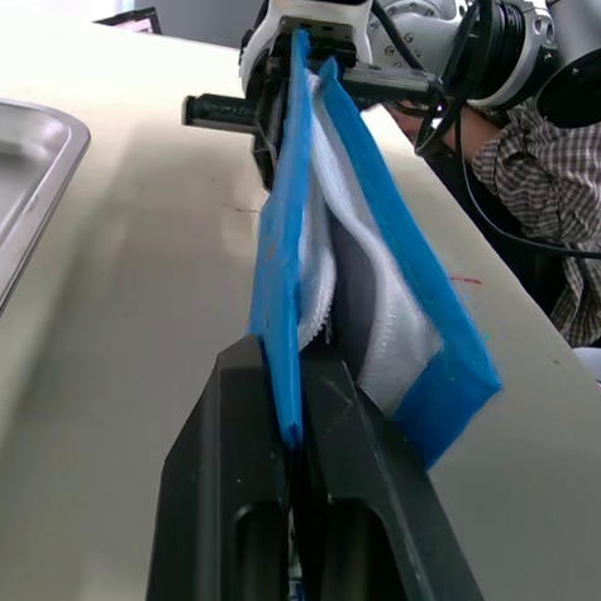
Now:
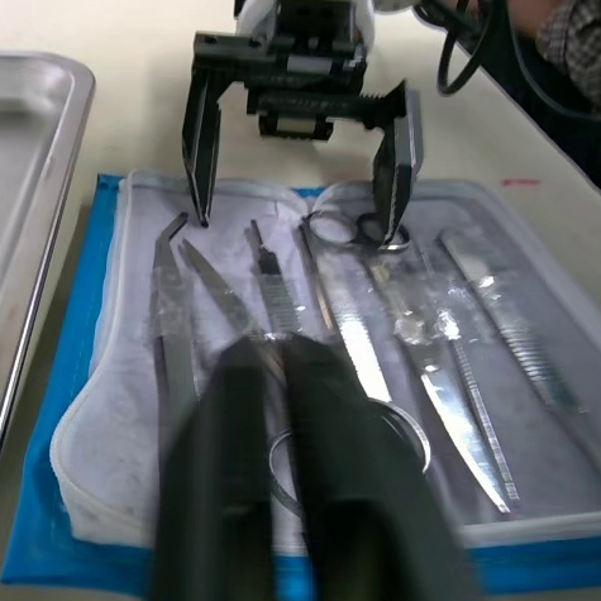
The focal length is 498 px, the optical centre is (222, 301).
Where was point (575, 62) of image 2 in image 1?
[502, 185]
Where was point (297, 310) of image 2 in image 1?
hidden
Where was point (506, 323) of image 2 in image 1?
hidden
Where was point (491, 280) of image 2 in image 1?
hidden
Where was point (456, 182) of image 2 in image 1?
hidden
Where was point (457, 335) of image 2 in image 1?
hidden
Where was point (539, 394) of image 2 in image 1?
hidden
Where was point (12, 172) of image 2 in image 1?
out of view
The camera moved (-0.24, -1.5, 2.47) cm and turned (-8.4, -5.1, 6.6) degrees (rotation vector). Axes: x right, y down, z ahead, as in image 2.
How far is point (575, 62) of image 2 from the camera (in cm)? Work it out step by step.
In image 1: (502, 185)
Lens distortion: too large to triangulate
Estimated depth ≈ 69.9 cm
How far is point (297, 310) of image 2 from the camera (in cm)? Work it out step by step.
In image 1: hidden, so can't triangulate
Estimated depth ≈ 17.9 cm
